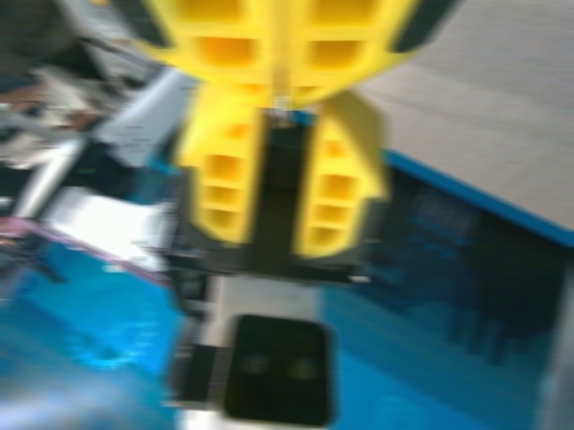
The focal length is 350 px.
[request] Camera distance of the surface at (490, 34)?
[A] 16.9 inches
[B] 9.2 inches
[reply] A
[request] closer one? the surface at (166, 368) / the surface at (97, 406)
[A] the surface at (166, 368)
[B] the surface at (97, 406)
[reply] A
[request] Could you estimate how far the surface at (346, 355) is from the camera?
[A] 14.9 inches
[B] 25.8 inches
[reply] B
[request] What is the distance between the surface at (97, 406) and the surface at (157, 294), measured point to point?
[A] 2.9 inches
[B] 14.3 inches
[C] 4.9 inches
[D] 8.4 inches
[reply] D
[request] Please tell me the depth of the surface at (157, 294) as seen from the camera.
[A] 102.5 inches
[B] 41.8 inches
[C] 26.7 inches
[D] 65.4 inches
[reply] C
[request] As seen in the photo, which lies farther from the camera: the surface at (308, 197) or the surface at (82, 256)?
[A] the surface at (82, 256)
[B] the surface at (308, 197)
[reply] A
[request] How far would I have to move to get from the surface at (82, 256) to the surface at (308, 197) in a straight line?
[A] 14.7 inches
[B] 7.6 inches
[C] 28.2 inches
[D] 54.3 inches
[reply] C
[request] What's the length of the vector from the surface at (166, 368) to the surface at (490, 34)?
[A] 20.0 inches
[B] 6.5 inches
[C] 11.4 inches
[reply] A
